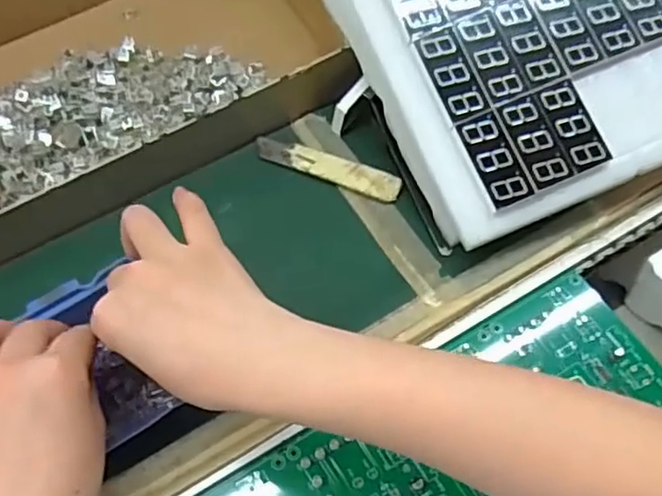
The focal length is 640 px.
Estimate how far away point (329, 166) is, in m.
0.45
